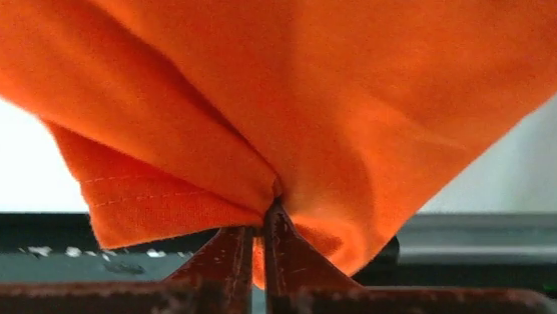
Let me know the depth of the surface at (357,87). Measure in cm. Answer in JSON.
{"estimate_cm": 12.6}

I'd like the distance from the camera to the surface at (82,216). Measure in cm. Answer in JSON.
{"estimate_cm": 16.3}

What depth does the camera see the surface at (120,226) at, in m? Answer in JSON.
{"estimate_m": 0.129}

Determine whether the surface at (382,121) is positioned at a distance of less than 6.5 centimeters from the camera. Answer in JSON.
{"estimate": false}

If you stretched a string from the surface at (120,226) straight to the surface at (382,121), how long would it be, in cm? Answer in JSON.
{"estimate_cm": 8.6}

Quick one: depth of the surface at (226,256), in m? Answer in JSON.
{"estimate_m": 0.092}

